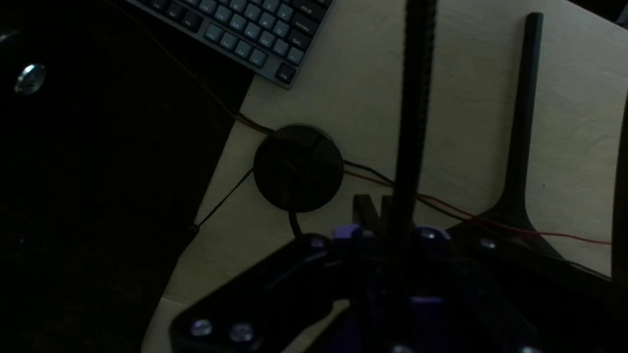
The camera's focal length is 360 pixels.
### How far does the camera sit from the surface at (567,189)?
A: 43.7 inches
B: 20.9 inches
B: 20.9 inches

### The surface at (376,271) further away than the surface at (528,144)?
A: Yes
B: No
B: No

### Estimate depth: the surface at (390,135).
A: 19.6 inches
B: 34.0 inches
A: 19.6 inches

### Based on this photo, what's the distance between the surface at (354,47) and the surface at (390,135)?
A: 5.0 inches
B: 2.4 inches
A: 5.0 inches

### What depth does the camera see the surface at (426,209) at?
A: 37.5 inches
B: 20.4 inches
B: 20.4 inches

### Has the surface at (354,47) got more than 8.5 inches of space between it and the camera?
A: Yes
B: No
A: Yes

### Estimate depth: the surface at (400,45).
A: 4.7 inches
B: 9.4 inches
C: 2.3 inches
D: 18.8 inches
D: 18.8 inches

